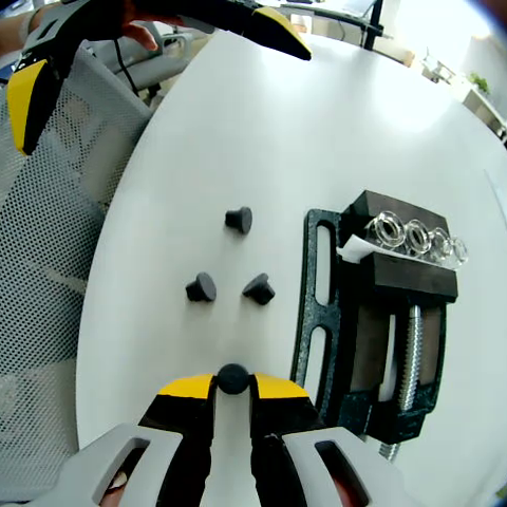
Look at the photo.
### How wide does the loose stoppers measure (millimetres)?
about 18 mm

### What is the distance between the camera and the loose stoppers (millimetres)?
about 132 mm

### Camera distance of the vise (millimetres)?
about 110 mm

